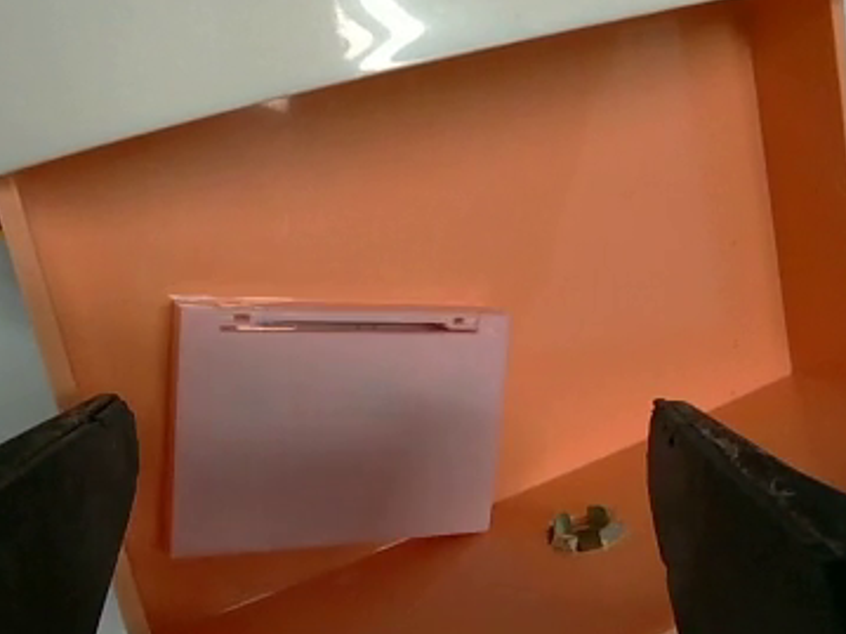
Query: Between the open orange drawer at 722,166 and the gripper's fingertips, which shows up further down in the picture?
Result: The gripper's fingertips
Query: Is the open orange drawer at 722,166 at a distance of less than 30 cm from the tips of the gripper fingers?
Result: Yes
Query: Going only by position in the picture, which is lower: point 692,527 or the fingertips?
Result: Point 692,527
